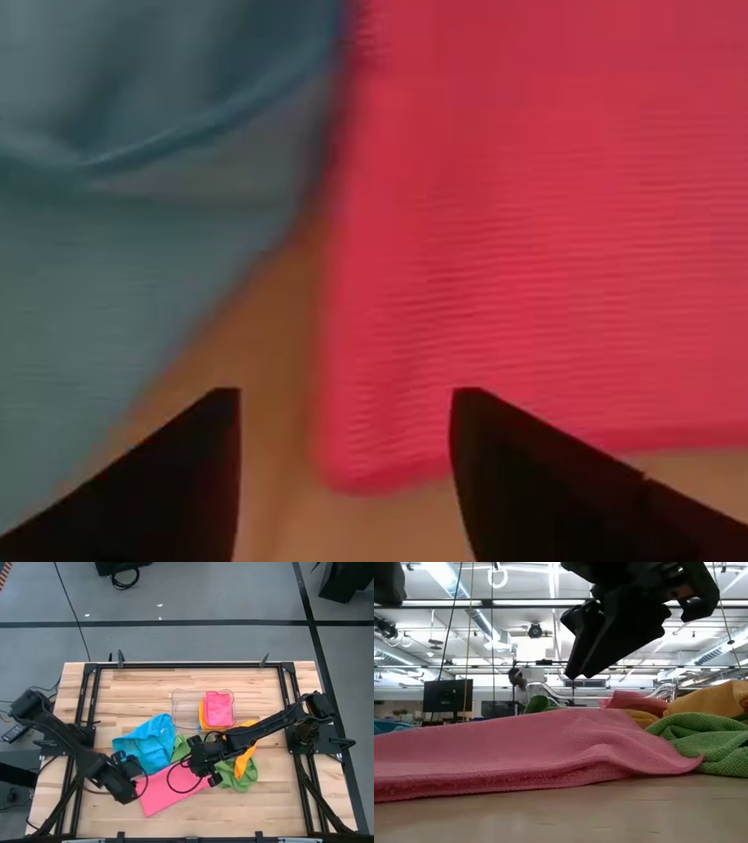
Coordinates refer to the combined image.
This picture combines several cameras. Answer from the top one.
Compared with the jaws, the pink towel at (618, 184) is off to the right.
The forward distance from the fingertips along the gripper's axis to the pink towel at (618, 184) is 6.7 centimetres.
